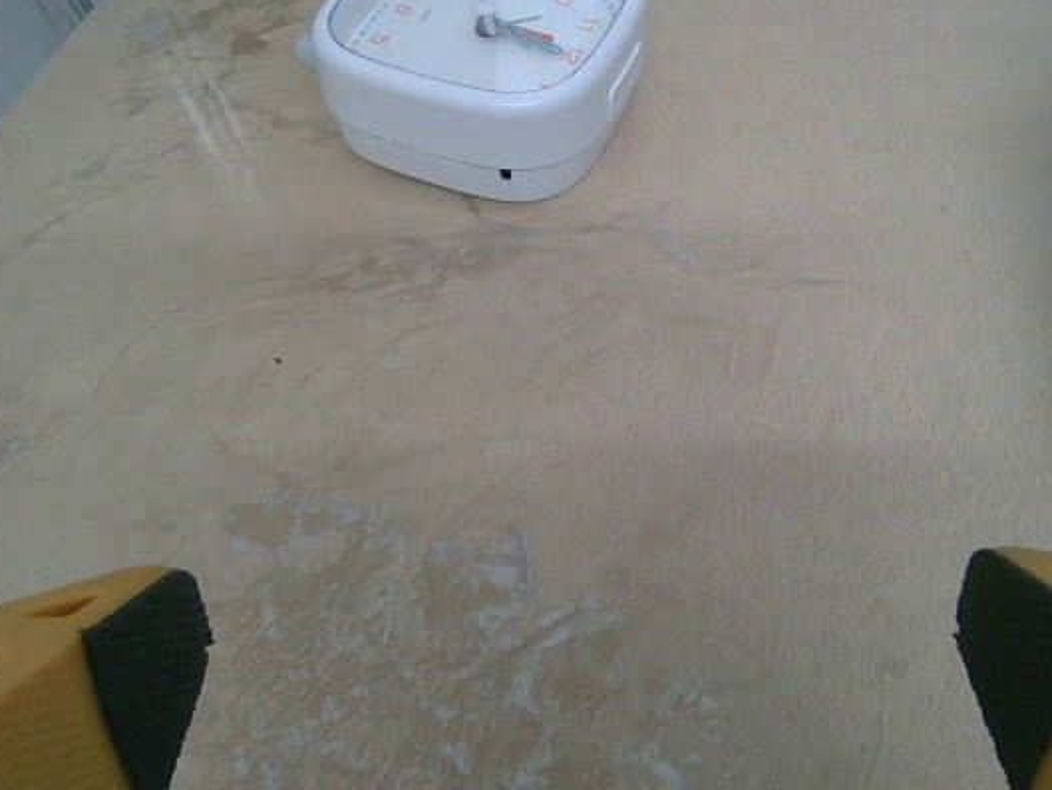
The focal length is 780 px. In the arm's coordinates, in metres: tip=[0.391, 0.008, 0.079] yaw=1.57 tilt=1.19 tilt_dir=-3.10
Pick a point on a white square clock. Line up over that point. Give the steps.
White square clock: at (480, 52)
Where the gripper would land: (618, 744)
Offset right in the picture ≈ -0.034 m
Offset up in the picture ≈ 0.181 m
Picture right, in the arm's axes = (cos(yaw), sin(yaw)) = (cos(1.57), sin(1.57)) = (0.001, 1.000)
Picture up, in the arm's axes = (-sin(yaw), cos(yaw)) = (-1.000, 0.001)
Move = offset right × picture right + offset up × picture up = -0.034 × (0.001, 1.000) + 0.181 × (-1.000, 0.001) = (-0.181, -0.034) m
New position = tip + move = (0.391, 0.008) + (-0.181, -0.034) = (0.210, -0.026) m
Distance to move = √((-0.181)² + (-0.034)²) = 0.184 m
Already lined up (within 0.02 m)? 0.184 ≥ 0.02, so no
